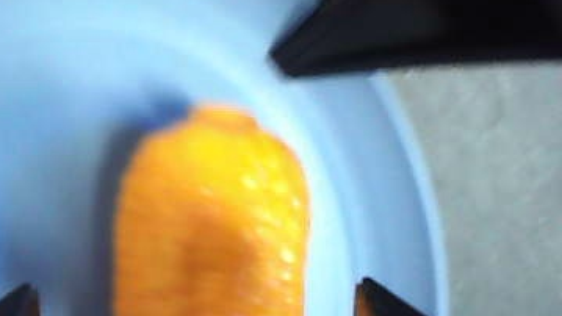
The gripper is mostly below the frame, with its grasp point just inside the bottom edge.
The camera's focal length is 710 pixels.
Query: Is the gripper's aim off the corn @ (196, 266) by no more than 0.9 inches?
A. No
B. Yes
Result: A
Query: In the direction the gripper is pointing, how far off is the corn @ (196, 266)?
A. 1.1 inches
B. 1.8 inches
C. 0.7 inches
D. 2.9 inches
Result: D
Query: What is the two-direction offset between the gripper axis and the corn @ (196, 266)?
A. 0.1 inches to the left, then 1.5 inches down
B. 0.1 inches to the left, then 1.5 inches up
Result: A
